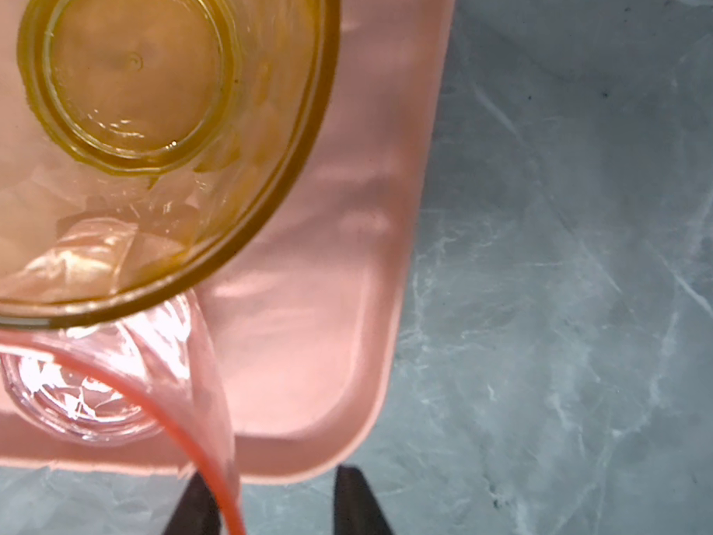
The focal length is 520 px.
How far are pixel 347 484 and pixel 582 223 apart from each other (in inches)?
5.54

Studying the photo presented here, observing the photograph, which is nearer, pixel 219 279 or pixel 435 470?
pixel 219 279

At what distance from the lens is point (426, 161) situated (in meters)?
0.178

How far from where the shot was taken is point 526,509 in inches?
8.77

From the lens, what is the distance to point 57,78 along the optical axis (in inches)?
5.31

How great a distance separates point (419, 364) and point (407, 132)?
0.252 feet

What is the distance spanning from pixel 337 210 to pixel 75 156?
0.271 ft

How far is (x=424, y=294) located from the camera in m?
0.190

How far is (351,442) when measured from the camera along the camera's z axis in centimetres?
18.9

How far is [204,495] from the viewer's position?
0.276 feet

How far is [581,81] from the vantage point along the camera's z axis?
18.4cm

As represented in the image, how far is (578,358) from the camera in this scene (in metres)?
0.212

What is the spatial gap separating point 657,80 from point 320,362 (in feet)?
0.477

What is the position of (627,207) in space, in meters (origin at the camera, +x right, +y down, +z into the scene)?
(0.093, -0.022, 0.201)

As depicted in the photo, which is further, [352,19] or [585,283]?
[585,283]

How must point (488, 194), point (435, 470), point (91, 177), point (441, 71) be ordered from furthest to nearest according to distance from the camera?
point (435, 470)
point (488, 194)
point (441, 71)
point (91, 177)

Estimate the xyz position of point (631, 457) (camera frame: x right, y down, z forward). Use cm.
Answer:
(10.1, 6.5, 22.9)

